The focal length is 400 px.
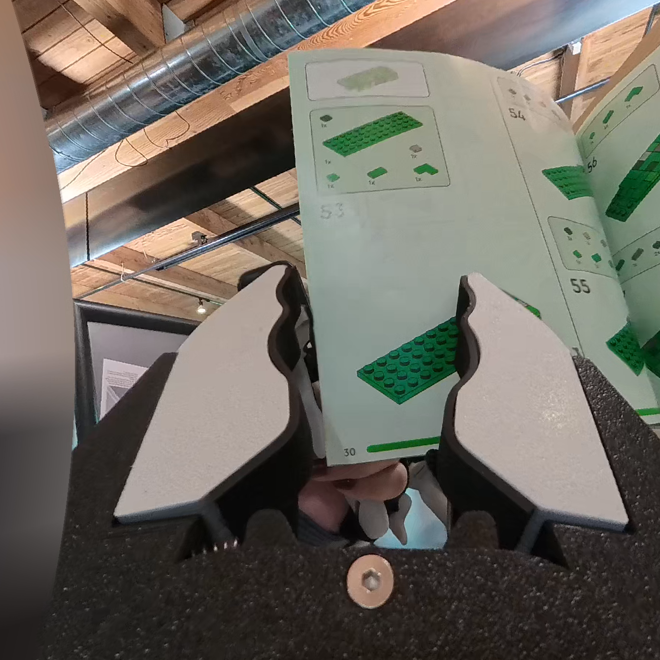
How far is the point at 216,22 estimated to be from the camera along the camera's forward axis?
179.8 cm

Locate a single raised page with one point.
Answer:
(414, 239)

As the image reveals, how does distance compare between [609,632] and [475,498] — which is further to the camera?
[475,498]

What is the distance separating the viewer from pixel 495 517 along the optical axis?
66 millimetres

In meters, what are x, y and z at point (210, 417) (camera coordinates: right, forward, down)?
(-0.022, 0.080, 0.016)

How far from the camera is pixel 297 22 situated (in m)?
1.710

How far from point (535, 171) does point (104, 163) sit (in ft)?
10.281

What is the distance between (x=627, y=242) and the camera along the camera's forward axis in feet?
0.639

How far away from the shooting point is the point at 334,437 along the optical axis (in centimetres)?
13.5

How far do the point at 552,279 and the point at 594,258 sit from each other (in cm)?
3.8

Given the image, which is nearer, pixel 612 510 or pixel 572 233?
pixel 612 510

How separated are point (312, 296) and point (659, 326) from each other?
0.163m

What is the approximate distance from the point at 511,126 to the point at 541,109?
36 mm

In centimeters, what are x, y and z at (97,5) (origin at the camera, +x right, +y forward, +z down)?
(-109.8, 196.8, -156.6)

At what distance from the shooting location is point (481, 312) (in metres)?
0.100

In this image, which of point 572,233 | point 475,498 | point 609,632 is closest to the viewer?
point 609,632

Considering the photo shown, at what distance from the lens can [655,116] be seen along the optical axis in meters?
0.179

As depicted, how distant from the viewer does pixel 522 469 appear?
6.5 cm
